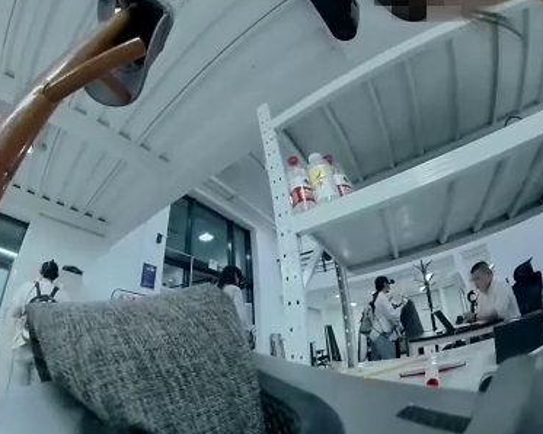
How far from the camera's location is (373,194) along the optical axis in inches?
20.78

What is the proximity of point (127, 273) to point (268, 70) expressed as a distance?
3263 millimetres

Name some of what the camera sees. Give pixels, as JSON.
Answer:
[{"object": "grey cloth", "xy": [150, 372]}]

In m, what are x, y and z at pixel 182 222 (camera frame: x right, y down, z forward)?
(-1.955, 0.092, 4.632)

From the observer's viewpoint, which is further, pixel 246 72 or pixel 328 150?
pixel 246 72

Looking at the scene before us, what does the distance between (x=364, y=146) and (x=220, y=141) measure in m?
1.389

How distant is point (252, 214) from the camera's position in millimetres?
6431

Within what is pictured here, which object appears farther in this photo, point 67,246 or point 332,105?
point 67,246

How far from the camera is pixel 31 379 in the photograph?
79.6 cm

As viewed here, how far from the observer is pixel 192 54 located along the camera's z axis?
1393 mm

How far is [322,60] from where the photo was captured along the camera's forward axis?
5.252ft

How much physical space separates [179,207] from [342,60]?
13.812ft

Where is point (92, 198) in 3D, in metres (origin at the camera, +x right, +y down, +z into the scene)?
(-2.421, -0.321, 2.380)

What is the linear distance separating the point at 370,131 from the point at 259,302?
5629 mm

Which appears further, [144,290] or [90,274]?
[144,290]

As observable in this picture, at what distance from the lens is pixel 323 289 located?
263.94 inches

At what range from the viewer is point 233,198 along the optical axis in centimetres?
566.1

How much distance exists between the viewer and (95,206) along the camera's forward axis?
2526 millimetres
